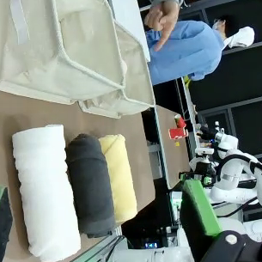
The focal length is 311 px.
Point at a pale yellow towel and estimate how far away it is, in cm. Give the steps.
Position in the image: (119, 177)
Edge pixels: (111, 135), (128, 219)
Size in the image = √((128 - 111)² + (219 - 135)²) = 86 px
Physical size ≈ 21.0 cm
Depth = focal length · physical size / size in the image = 311 · 21.0 / 86 = 75.9 cm
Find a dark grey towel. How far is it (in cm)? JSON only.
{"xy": [92, 184], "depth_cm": 59.0}
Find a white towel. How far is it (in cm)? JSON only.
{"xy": [46, 190], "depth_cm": 44.4}
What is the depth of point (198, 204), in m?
0.13
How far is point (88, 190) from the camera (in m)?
0.59
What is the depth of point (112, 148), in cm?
73.6
